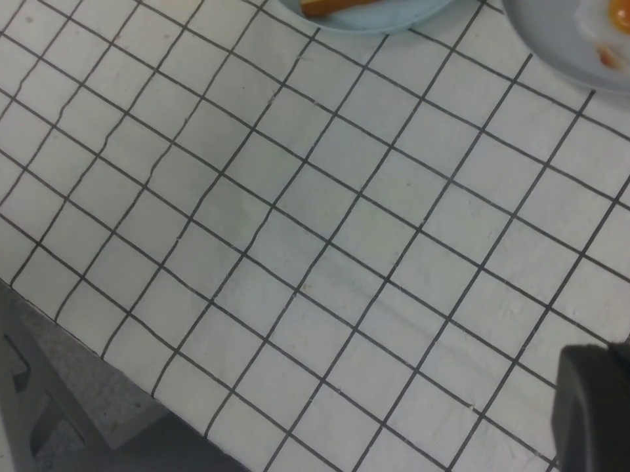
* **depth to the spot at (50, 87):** 498 millimeters
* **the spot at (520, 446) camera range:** 349 millimeters
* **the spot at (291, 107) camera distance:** 437 millimeters
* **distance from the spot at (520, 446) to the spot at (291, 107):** 276 millimeters
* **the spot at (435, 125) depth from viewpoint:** 405 millimeters
